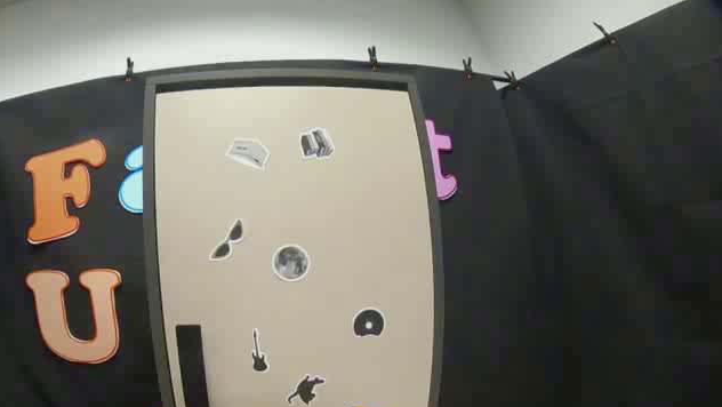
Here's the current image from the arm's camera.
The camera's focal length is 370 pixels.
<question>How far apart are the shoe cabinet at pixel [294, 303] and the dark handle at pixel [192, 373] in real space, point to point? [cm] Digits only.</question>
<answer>15.6</answer>
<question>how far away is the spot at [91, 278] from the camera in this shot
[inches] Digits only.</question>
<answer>30.1</answer>
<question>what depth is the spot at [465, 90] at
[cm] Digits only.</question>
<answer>117.4</answer>
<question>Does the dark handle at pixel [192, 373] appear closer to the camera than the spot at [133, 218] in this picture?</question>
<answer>yep</answer>
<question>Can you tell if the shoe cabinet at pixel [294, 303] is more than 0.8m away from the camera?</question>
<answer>nope</answer>
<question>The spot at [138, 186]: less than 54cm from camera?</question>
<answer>nope</answer>
